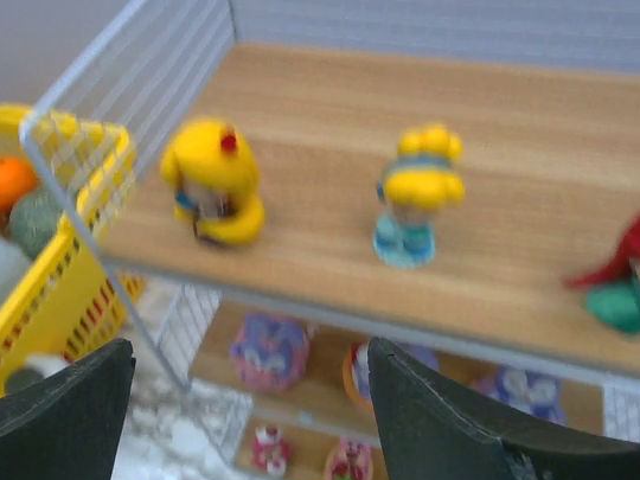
How far must I push the gripper forward so the fingertips line up with the red-haired doll at (615, 296)?
1.0 in

Is the red-haired doll at (615, 296) right of the gripper or left of it?
right

remaining TCP advance to the yellow-haired doll at (421, 180)?
2.0 in

how far left or right do the fingers have to go to be in line with the yellow-haired doll at (421, 180)
2.4 in to the right

